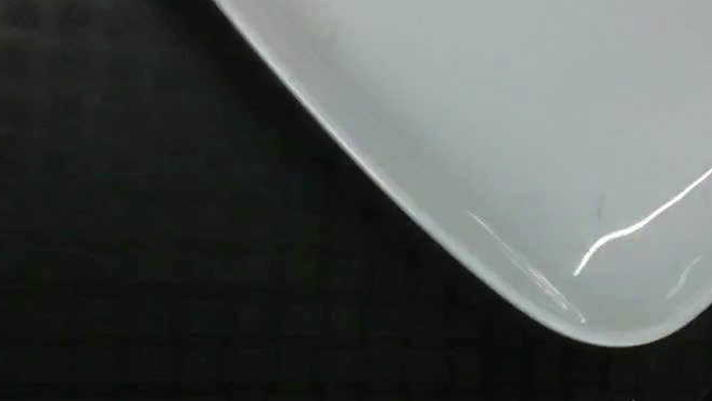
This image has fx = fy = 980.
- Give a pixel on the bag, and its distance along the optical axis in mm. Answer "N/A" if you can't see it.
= N/A
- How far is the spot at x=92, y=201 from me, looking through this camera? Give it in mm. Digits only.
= 209
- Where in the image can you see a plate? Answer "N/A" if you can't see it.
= x=564, y=40
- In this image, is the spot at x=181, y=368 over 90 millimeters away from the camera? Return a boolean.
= True
